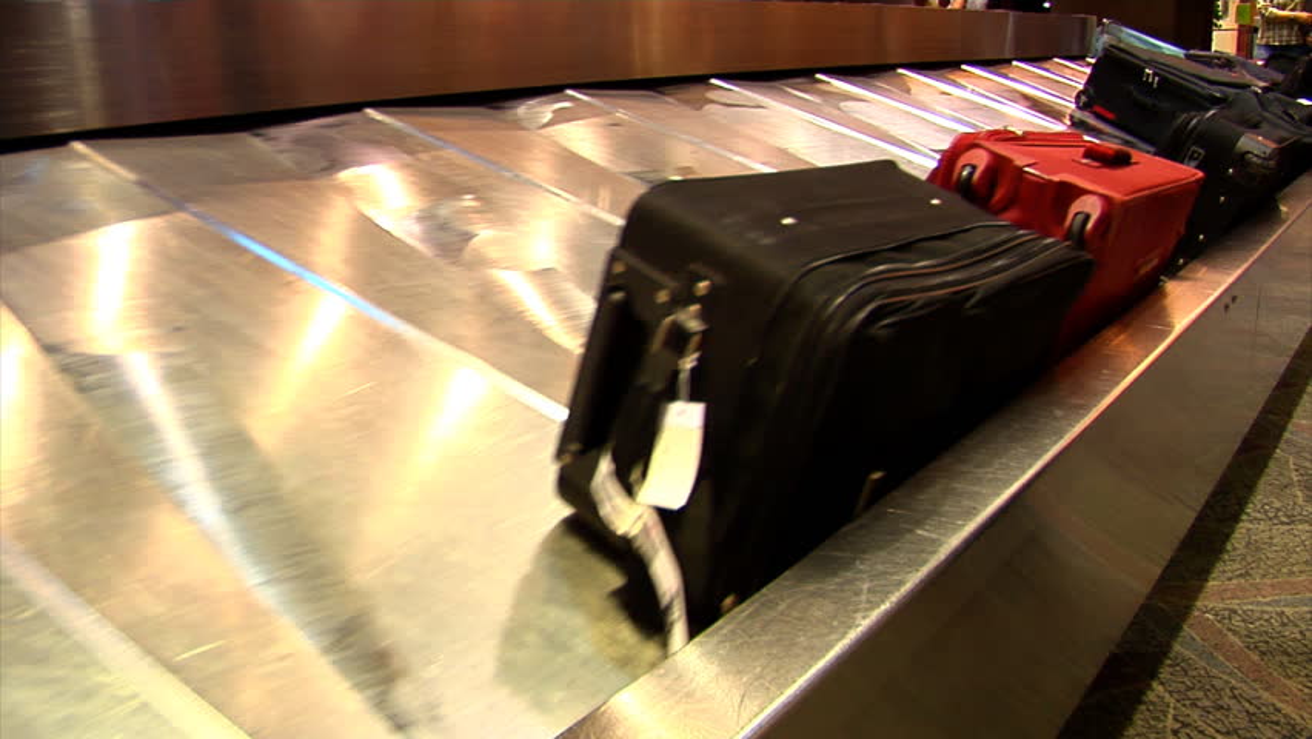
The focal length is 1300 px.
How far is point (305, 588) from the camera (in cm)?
150.0
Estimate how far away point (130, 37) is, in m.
2.543
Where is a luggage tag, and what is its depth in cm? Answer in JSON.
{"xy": [676, 447], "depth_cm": 142.2}
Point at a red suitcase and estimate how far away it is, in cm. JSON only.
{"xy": [1080, 207], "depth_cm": 203.8}
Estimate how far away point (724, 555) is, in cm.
141.4
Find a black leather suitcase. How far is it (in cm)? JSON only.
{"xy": [795, 361], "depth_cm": 136.5}
